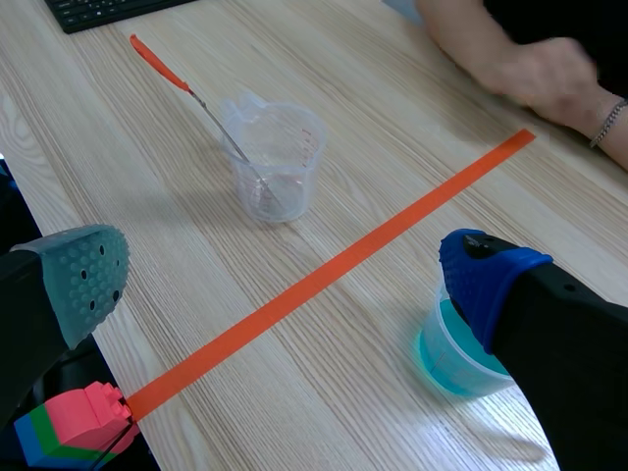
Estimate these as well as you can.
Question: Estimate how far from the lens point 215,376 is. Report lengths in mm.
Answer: About 313mm.

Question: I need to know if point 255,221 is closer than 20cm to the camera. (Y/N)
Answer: N.

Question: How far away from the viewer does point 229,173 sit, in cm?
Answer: About 42.6cm.

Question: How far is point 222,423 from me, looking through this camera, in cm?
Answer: About 29.5cm.

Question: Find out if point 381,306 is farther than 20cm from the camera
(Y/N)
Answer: Y.

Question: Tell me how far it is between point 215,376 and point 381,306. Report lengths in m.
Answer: About 0.156m.

